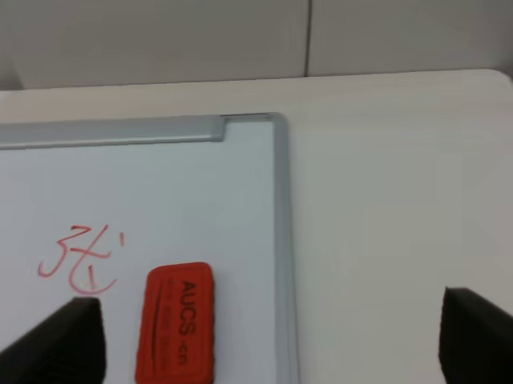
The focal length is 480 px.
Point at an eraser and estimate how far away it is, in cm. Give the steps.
Location: (177, 322)
Edges: (141, 323), (213, 323)
Size in the image = 213 − 141 = 72 px
Physical size ≈ 5.7 cm
Distance from the camera = focal length × physical size / size in the image = 480 × 5.7 / 72 = 38.0 cm
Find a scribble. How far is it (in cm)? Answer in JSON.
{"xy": [82, 257], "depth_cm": 46.8}
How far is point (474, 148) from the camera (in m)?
0.535
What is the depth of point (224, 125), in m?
0.594
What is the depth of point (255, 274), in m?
0.438
